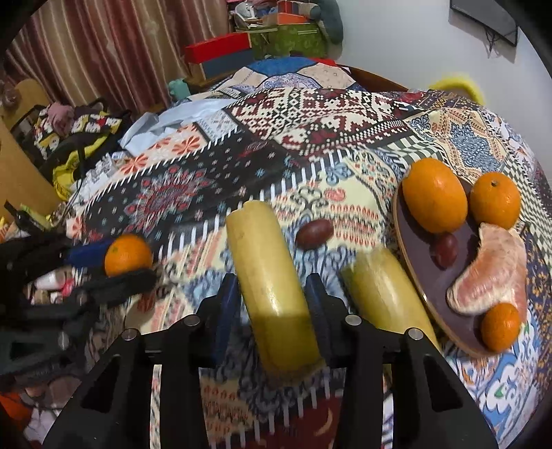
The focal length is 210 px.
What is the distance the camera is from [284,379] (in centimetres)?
10.2

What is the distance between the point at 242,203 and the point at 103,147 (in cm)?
87.3

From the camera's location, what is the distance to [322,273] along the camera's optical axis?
13.6 cm

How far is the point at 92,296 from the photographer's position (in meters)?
0.076

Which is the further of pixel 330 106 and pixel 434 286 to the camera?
pixel 330 106

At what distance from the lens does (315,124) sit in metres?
0.203

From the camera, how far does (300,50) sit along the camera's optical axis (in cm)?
101.1

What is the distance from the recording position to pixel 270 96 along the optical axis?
10.22 inches

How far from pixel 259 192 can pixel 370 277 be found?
9.9cm

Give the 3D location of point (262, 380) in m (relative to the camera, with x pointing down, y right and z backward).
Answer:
(0.088, -0.004, -0.102)

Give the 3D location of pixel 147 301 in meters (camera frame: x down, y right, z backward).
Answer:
(0.050, -0.085, -0.125)

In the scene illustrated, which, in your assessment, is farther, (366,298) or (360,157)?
(360,157)

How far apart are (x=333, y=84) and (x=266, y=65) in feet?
0.892

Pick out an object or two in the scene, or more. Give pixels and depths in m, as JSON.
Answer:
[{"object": "plate", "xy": [419, 276], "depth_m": 0.114}]

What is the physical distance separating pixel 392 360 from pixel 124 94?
5.792ft

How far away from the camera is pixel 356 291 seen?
11.1 centimetres

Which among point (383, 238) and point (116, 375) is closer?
point (116, 375)

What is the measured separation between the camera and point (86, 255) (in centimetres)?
10.3
